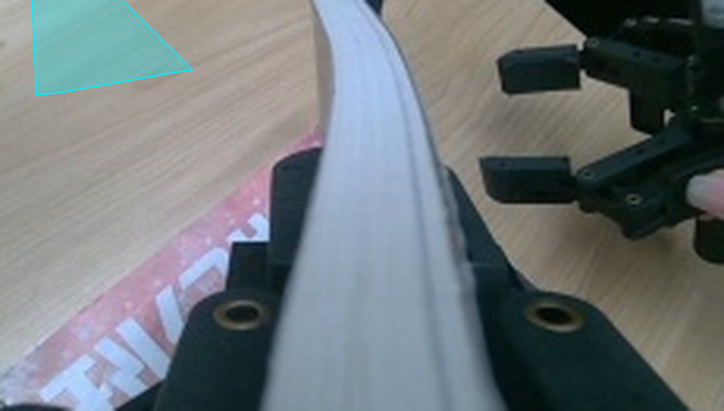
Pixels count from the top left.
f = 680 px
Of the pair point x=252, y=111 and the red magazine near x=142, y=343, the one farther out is point x=252, y=111.
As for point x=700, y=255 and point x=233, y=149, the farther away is point x=700, y=255.
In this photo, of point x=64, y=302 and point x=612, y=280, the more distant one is point x=612, y=280.
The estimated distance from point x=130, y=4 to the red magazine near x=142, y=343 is 18.6 centimeters.
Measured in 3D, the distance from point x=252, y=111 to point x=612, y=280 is 20.7 centimeters.
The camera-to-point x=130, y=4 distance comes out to 33.1 centimeters.
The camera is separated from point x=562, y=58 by 34.9 centimeters.
